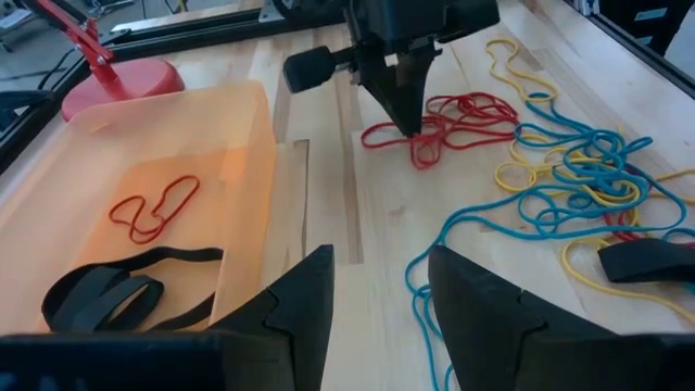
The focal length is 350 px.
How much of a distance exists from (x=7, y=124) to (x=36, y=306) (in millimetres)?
317

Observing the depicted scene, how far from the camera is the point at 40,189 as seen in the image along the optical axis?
28.6 cm

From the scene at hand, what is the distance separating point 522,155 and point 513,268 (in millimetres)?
115

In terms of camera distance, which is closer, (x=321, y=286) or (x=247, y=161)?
(x=321, y=286)

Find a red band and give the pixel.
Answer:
(163,223)

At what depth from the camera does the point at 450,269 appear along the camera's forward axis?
0.286ft

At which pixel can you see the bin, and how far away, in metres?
(163, 163), 0.365 metres

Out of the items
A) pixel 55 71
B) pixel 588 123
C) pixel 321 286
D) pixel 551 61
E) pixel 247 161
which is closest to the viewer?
pixel 321 286

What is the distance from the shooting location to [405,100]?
302mm

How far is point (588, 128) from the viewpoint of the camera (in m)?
0.309

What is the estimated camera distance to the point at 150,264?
10.85 inches

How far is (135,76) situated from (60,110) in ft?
0.403

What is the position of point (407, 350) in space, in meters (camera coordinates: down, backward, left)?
(0.090, -0.209, -0.034)

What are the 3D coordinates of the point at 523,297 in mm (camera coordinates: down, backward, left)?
(20, -71, -35)

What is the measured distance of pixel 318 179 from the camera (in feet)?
1.045

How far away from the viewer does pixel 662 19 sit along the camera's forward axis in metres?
0.561

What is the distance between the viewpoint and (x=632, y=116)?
0.314m

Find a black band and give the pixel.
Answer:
(103, 288)

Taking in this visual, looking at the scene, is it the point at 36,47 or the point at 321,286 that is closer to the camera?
the point at 321,286

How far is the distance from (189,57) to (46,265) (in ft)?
1.238
